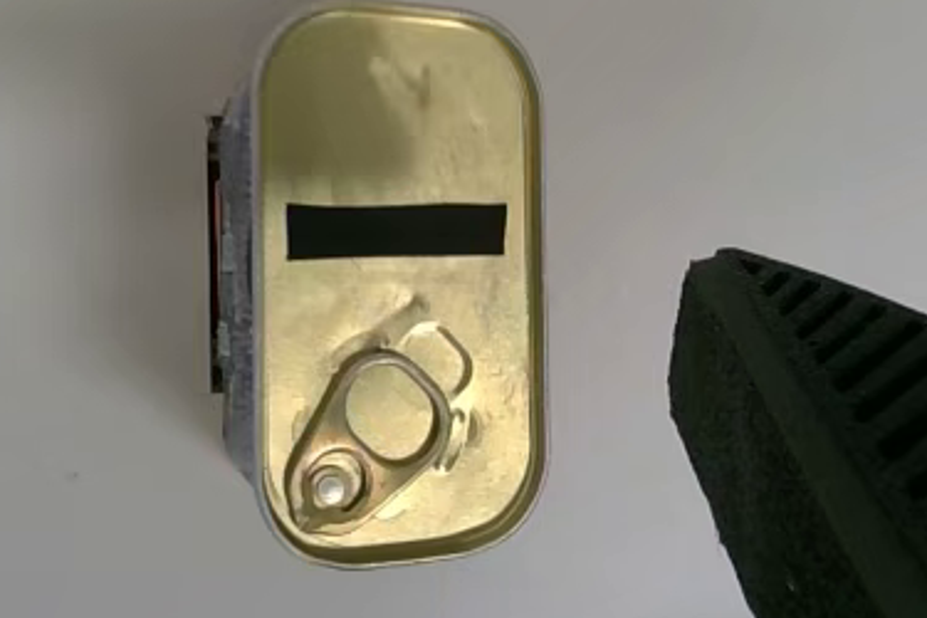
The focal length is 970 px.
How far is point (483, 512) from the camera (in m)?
0.17
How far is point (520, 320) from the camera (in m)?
0.18
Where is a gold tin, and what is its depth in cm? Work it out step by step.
Pixel: (381, 238)
Opposite edges: (376, 3), (387, 561)
Span in the image = √((387 - 376)² + (561 - 3)²) = 558 px
Physical span ≈ 9.7 cm
Depth = focal length · physical span / span in the image = 970 · 9.7 / 558 = 16.9 cm
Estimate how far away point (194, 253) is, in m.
0.21
